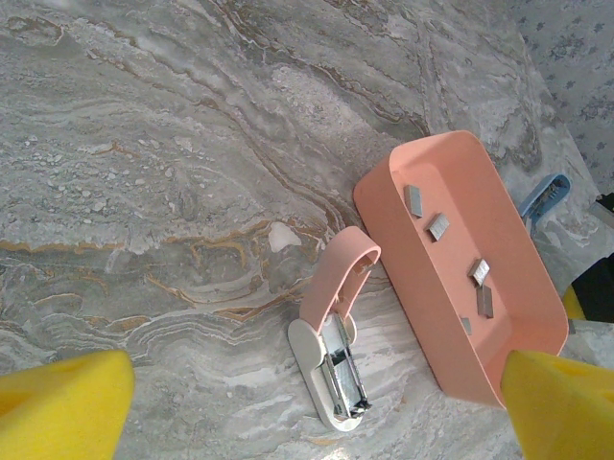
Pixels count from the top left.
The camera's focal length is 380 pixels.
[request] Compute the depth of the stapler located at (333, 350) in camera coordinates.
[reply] 0.195 m
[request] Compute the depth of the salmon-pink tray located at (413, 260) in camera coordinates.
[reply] 0.234 m
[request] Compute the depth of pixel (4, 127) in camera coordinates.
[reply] 0.160 m
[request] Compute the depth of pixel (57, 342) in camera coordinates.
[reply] 0.147 m
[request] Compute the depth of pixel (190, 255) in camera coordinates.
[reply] 0.189 m
